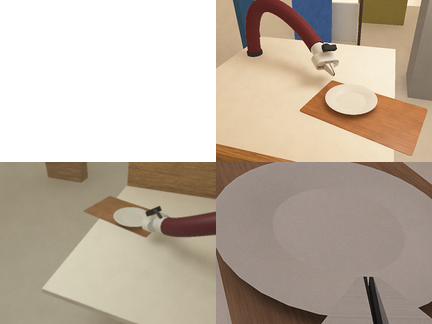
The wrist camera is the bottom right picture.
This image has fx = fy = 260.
How far off is the plate located at <333, 233> from whoever took this picture (centimetres)? Round it. Answer: About 23cm
Tell me the distance from the camera to the spot at pixel <238, 279>. [centimetres] Round it. Answer: About 19cm
I'm checking: the spot at pixel <271, 185> further than 10cm from the camera? Answer: Yes
Can you tell how far the spot at pixel <326, 210> is from the camera (centimetres)? Round it. Answer: About 26cm
Estimate the camera's range to the spot at pixel <344, 162>. [centimetres] Round it. Answer: About 31cm
Guess how far the spot at pixel <308, 193> is from the lens. [centimetres] Round it. Answer: About 27cm
From the camera's point of view, which is nearer: the spot at pixel <350, 219> or the spot at pixel <300, 249>? Answer: The spot at pixel <300, 249>
